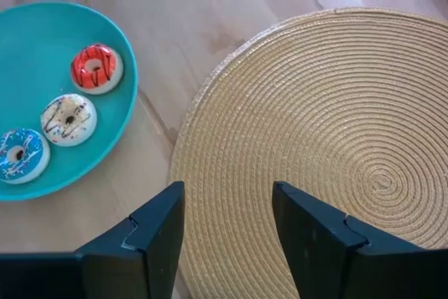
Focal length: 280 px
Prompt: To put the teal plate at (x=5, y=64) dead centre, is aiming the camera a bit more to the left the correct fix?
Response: Yes

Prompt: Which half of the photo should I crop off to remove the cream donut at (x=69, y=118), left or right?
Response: Left

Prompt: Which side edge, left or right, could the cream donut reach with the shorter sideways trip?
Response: Left

